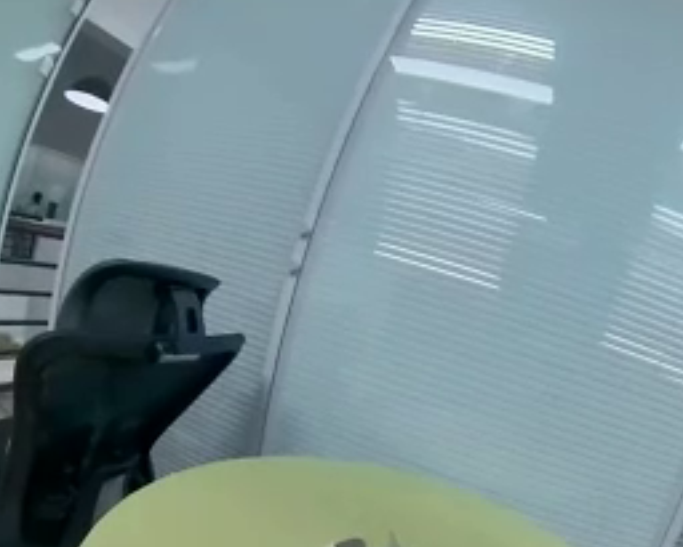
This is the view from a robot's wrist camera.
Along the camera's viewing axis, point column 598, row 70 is 883 mm out.
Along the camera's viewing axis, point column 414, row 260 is 985 mm out.
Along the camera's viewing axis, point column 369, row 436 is 957 mm out.
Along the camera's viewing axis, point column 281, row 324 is 1104 mm out.
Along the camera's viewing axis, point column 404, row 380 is 941 mm out.
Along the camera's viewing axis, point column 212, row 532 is 509 mm out.
